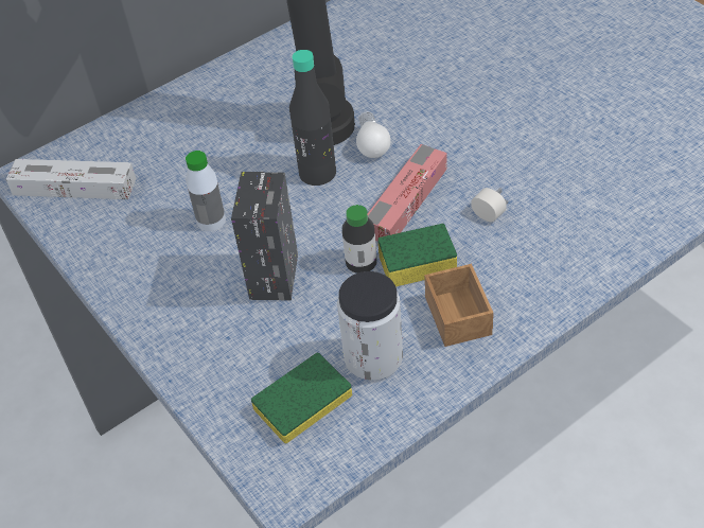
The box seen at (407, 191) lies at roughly 1.6 meters from the camera.
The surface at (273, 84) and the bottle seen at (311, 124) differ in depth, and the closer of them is the bottle seen at (311, 124).
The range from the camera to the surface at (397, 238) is 1.5 meters.
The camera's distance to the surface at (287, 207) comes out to 1.4 meters.
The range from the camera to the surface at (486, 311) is 1.4 meters.
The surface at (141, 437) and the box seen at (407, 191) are 1.0 meters apart.
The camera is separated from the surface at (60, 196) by 1.7 meters.
